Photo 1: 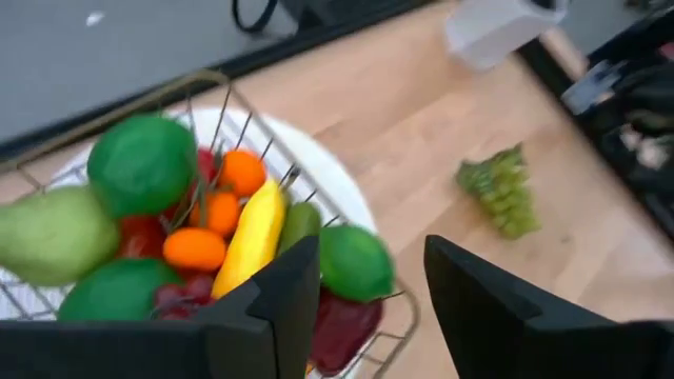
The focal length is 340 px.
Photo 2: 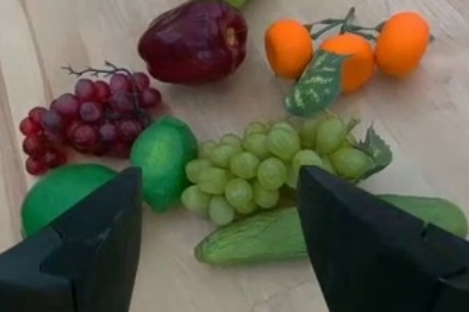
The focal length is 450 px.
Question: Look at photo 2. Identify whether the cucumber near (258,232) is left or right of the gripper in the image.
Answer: right

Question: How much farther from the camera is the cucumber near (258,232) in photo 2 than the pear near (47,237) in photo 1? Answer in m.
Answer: 0.073 meters

